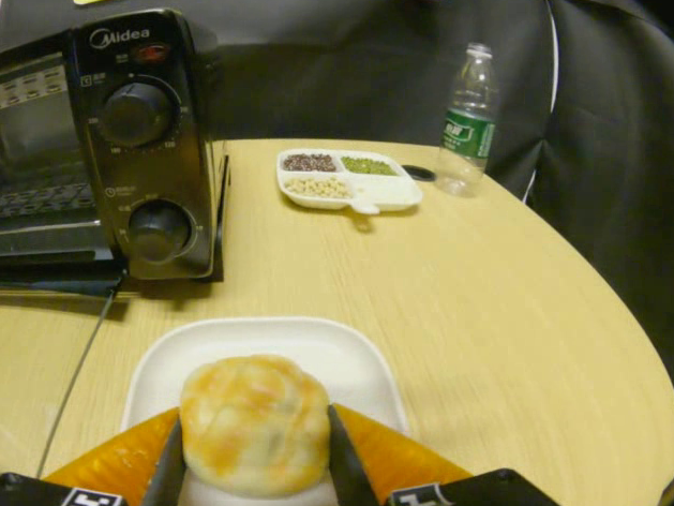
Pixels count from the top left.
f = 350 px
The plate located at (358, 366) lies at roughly 20 cm from the camera.
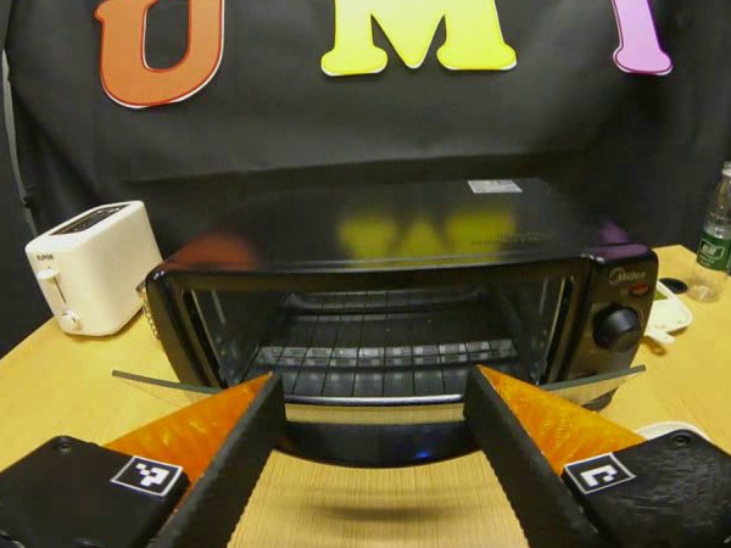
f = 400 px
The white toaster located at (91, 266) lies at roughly 40 cm from the camera.
